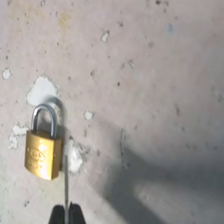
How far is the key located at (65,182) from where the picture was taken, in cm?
approximately 12.3 centimetres

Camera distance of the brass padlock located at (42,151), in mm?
approximately 118 millimetres

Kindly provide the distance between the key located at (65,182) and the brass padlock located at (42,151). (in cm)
approximately 2.0 centimetres

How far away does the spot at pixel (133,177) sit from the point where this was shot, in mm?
approximately 107 millimetres

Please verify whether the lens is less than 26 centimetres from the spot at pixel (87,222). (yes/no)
yes

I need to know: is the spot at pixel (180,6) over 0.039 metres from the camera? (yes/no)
yes

